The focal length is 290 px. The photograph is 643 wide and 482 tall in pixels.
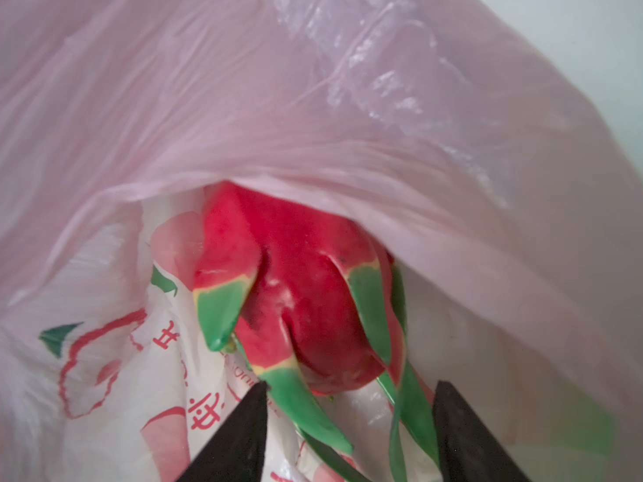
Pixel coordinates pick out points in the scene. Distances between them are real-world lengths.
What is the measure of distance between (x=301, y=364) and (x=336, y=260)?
0.140 feet

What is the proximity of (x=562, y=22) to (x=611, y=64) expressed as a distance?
45 millimetres

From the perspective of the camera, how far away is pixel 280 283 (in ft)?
0.41

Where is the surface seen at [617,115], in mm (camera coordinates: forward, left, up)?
(182, -209, 83)

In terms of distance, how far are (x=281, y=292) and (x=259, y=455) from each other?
0.170 ft

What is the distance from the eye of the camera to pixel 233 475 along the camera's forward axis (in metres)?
0.07

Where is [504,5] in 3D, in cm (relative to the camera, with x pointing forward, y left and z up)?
(20.4, -14.0, 16.9)

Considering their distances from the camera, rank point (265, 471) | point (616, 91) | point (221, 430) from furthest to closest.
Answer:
1. point (616, 91)
2. point (265, 471)
3. point (221, 430)

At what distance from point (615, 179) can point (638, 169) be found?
18 mm

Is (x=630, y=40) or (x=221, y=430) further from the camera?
(x=630, y=40)

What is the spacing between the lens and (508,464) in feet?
0.20

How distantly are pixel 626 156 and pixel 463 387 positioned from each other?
184 mm

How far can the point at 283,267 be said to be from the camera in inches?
4.95

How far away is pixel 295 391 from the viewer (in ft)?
0.41

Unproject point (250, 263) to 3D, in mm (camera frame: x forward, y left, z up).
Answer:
(123, 28, -8)

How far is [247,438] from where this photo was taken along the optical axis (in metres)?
0.08

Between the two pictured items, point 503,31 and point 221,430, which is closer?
point 221,430

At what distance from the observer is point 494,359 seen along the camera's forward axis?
0.575ft

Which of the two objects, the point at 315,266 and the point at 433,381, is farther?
the point at 433,381

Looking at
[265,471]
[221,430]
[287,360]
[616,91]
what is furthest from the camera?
[616,91]

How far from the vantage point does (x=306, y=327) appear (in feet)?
0.41

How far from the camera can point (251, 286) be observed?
0.404 feet

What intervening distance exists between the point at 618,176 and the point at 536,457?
0.18 metres
